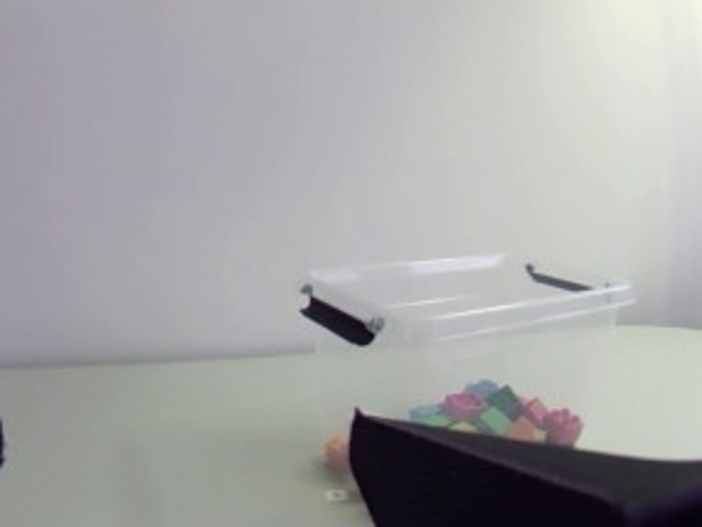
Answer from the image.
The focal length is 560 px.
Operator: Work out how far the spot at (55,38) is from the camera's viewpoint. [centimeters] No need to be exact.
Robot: 65 cm.
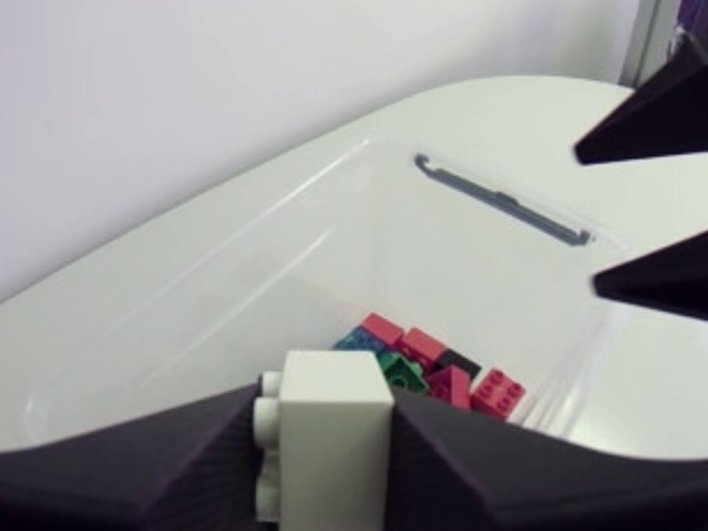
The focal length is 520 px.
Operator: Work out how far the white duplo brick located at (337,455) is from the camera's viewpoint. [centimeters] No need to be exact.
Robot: 9 cm.
